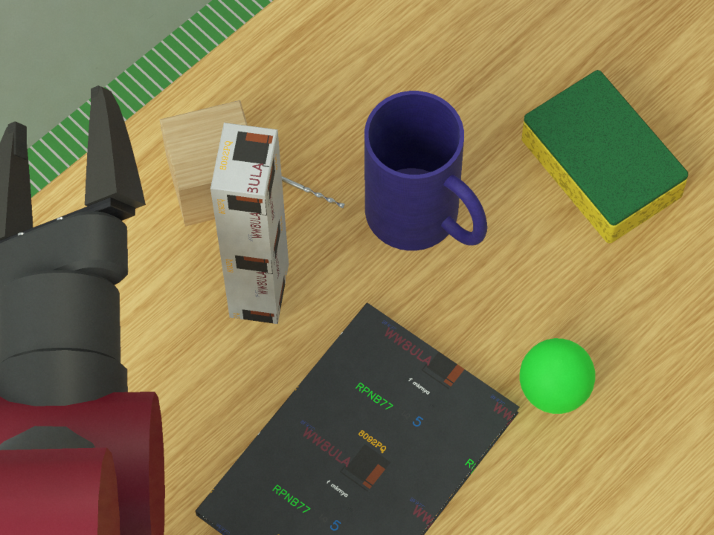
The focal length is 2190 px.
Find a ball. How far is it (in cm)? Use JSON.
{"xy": [557, 376], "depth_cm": 149.8}
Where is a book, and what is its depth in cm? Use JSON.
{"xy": [363, 441], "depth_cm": 152.1}
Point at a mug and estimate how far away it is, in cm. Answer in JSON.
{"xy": [417, 148], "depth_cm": 159.2}
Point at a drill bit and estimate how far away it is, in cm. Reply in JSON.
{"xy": [311, 191], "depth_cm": 161.3}
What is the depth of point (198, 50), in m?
2.386
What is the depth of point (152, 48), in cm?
238.8
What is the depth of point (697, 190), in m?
1.615
